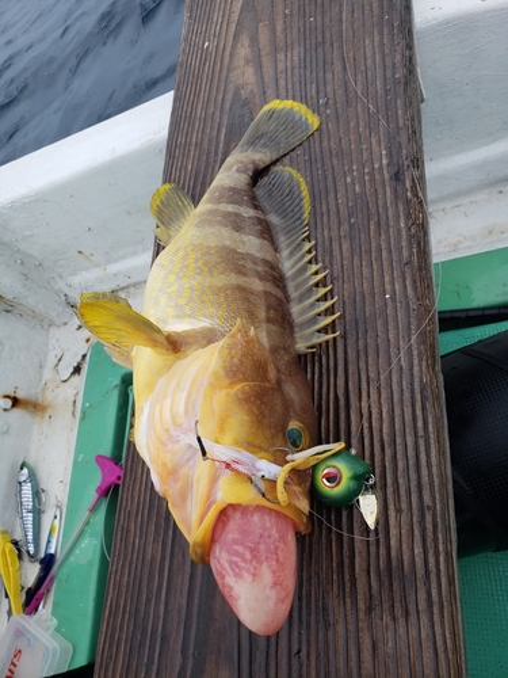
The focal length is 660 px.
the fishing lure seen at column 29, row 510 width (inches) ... 1.0
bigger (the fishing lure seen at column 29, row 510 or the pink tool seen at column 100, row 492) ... pink tool
